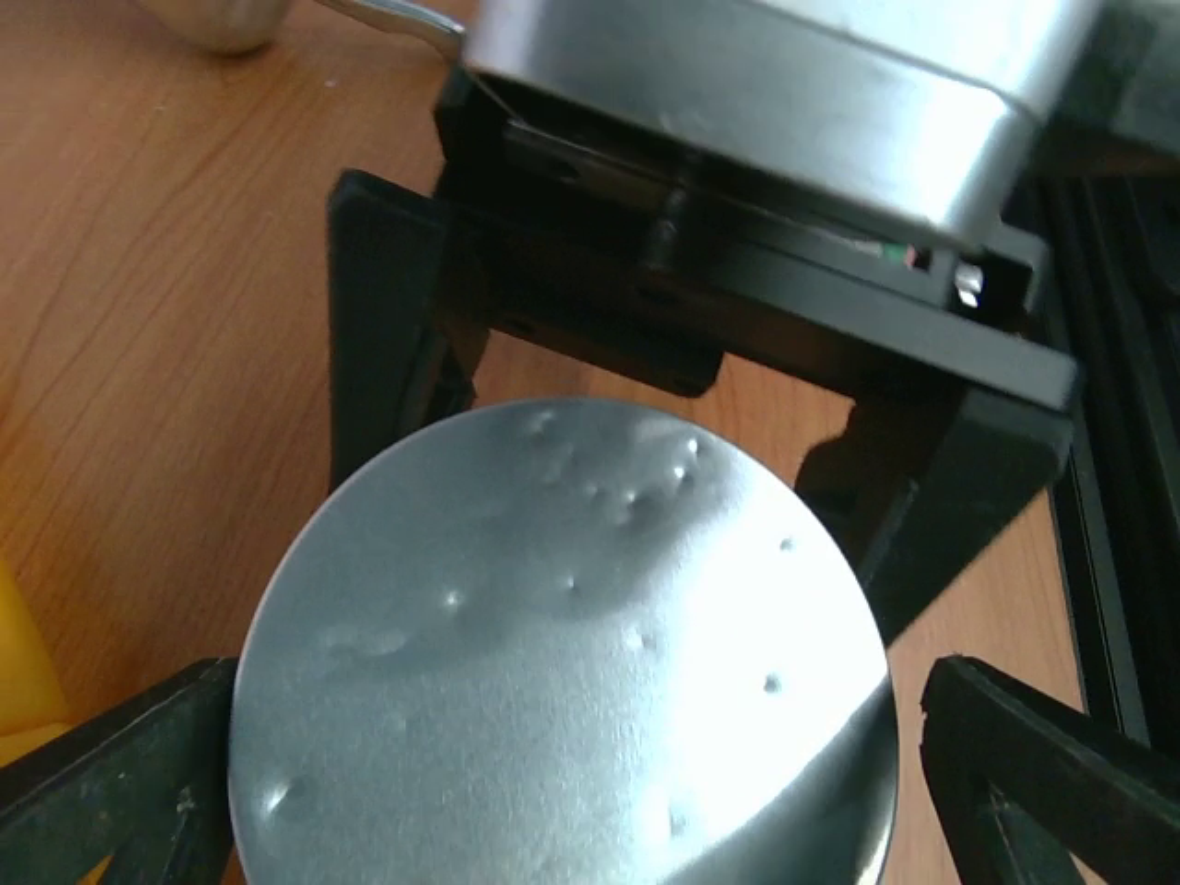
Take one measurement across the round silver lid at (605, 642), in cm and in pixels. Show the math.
Actual size ≈ 8.1 cm
Edge pixels: (247, 642), (880, 642)
Size in pixels = 880 - 247 = 633 px
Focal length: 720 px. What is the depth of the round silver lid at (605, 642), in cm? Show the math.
Distance = focal length × actual size / size in pixels = 720 × 8.1 / 633 = 9.2 cm
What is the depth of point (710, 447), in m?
0.10
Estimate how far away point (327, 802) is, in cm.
8.1
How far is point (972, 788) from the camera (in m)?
0.08
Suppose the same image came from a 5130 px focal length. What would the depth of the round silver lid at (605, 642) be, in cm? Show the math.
Distance = focal length × actual size / size in pixels = 5130 × 8.1 / 633 = 65.6 cm
